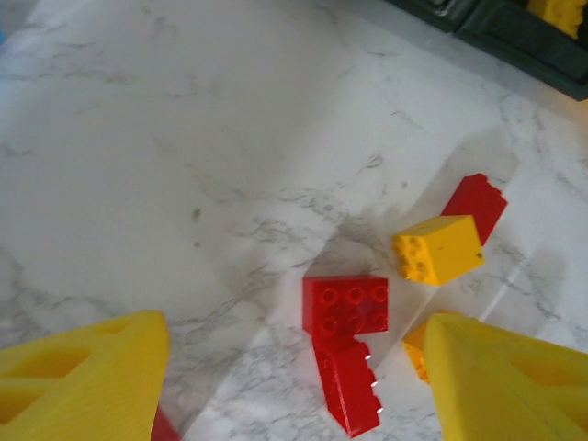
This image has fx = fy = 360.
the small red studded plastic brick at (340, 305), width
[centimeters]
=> 3.3 cm
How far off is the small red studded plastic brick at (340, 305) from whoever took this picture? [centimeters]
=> 20.1 cm
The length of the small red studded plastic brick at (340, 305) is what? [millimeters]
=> 49 mm
